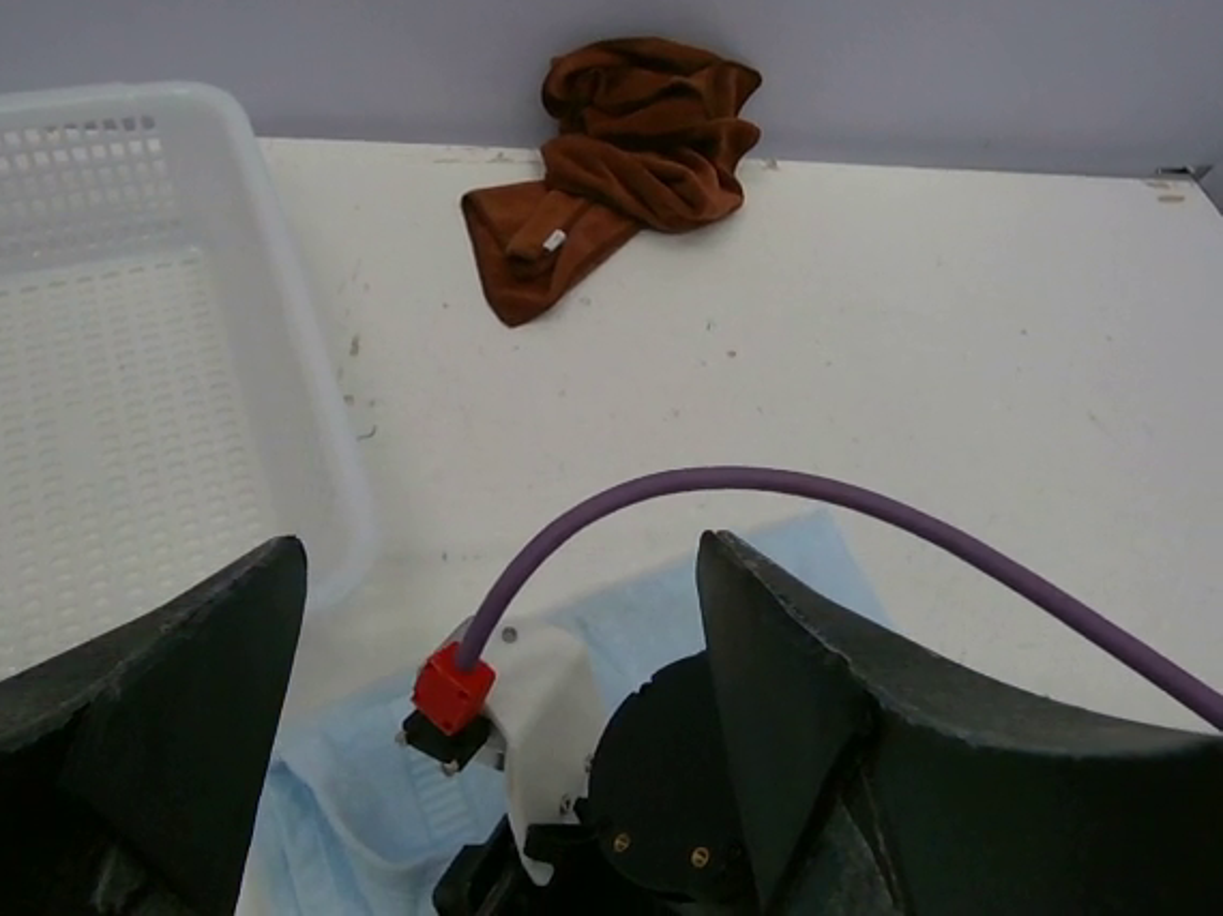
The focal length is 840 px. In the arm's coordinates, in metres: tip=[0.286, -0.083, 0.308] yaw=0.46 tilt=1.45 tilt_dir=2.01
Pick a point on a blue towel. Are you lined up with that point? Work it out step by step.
Blue towel: pixel (361, 824)
Where the gripper would land if it went straight down: (459, 728)
Gap right in the image ≈ -0.034 m
Gap up in the image ≈ -0.004 m
Image right, in the arm's axes = (cos(yaw), sin(yaw)) = (cos(0.46), sin(0.46)) = (0.896, 0.444)
Image up, in the arm's axes = (-sin(yaw), cos(yaw)) = (-0.444, 0.896)
Move = gap right × image right + gap up × image up = -0.034 × (0.896, 0.444) + (-0.004) × (-0.444, 0.896) = (-0.029, -0.019) m
Target = tip + move = (0.286, -0.083) + (-0.029, -0.019) = (0.257, -0.102) m
Length of the move = √((-0.029)² + (-0.019)²) = 0.035 m
Lined up (within 0.02 m)? 0.035 ≥ 0.02, so no
